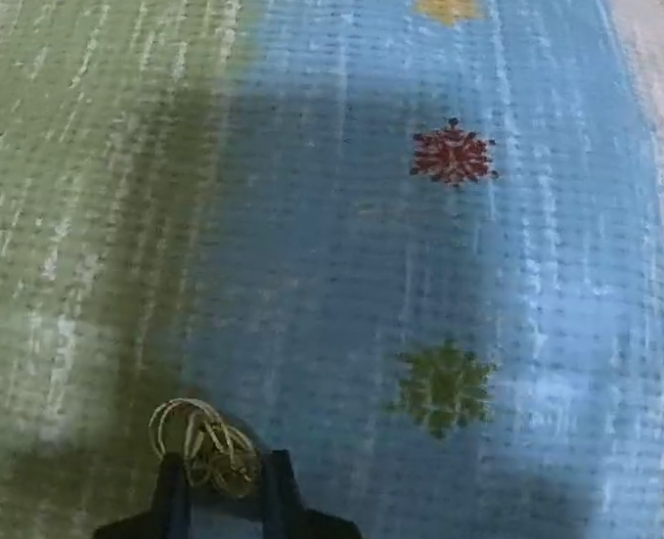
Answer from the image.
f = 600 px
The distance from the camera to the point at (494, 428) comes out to 0.123 meters.
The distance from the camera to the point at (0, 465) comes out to 0.112 meters.
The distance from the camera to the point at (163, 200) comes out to 0.141 meters.
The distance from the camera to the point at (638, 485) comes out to 0.118 meters.
